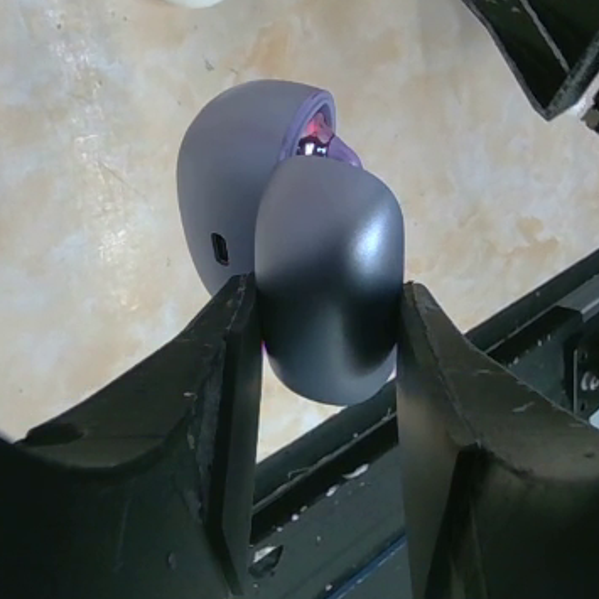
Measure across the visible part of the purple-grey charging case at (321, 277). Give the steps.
True size ≈ 6.4 cm
Edges: (211, 100), (385, 379)
Size in pixels = √((385 - 211)² + (379 - 100)²) = 329 px
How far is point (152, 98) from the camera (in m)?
0.257
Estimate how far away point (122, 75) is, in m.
0.248
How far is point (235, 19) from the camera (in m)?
0.273
